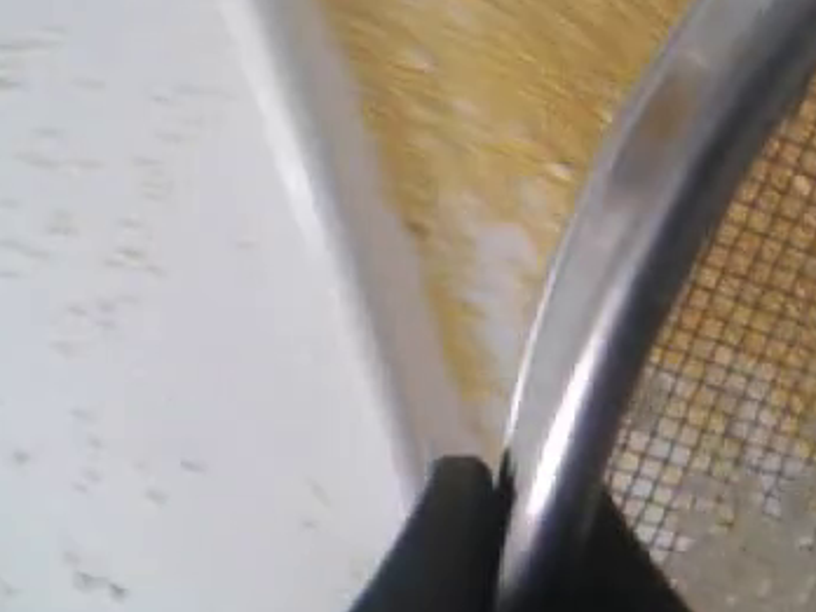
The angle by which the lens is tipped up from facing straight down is 10 deg.
